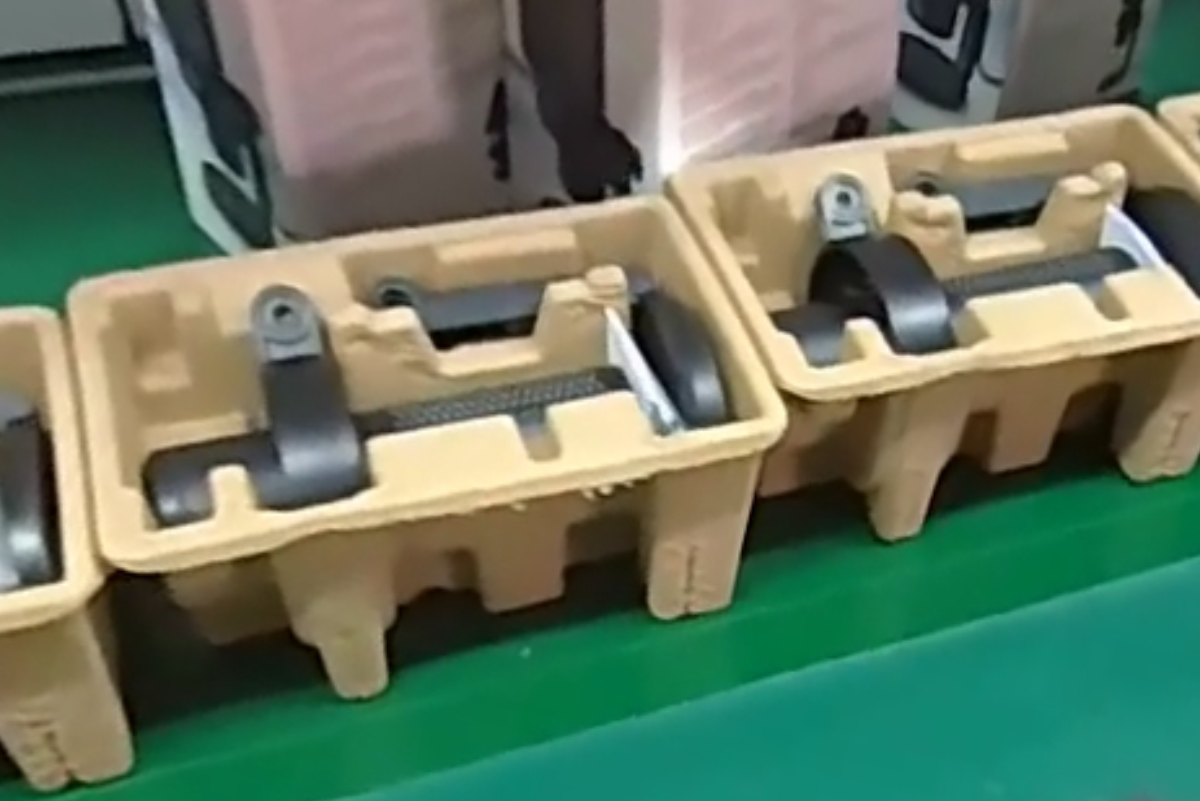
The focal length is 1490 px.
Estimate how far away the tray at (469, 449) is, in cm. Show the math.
Opposite edges: (90, 507), (781, 409)
Physical span ≈ 26.3 cm
Span in pixels = √((781 - 90)² + (507 - 409)²) = 698 px
Distance from the camera = focal length · physical span / span in pixels = 1490 · 26.3 / 698 = 56.1 cm
